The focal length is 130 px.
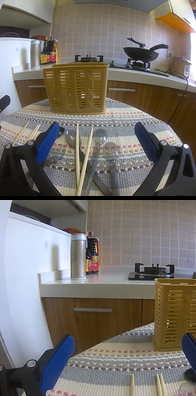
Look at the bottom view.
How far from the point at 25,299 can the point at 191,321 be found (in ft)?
1.622

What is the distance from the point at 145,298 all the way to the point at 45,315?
41.1cm

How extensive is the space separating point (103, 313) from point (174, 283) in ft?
0.893

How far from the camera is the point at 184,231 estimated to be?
786 millimetres

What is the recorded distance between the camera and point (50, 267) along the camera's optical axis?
0.577m

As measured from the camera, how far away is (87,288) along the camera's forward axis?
457mm

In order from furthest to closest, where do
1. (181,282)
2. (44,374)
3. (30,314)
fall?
(30,314) > (181,282) > (44,374)

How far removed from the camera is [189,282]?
253 mm

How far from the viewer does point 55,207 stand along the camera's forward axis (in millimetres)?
771

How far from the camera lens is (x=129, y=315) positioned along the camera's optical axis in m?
0.453

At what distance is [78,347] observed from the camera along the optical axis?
55.7 cm

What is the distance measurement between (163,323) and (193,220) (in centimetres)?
103.5

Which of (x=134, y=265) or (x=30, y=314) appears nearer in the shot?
(x=30, y=314)

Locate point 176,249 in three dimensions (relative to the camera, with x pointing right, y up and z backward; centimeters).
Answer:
(57.1, 37.3, -84.3)

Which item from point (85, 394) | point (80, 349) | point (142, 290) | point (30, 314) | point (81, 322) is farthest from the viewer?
point (80, 349)

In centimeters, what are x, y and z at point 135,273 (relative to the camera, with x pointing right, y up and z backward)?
(20.0, 13.5, -69.5)

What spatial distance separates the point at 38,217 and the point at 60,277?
0.617 metres

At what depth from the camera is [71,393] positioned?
174mm

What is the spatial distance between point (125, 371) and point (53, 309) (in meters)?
0.399

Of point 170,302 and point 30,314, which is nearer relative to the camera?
point 170,302

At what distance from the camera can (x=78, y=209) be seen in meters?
0.858

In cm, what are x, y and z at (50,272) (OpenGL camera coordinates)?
(-21.6, 10.9, -56.4)

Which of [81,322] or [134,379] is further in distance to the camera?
[81,322]
